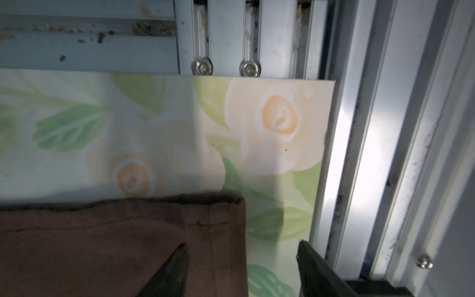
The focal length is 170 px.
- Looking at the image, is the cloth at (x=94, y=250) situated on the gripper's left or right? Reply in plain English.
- In the photo, the cloth at (x=94, y=250) is found to the left of the gripper.
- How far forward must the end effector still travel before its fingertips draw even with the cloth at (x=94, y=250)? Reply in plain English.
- The axial distance from the jaws to the cloth at (x=94, y=250) is 12 millimeters.
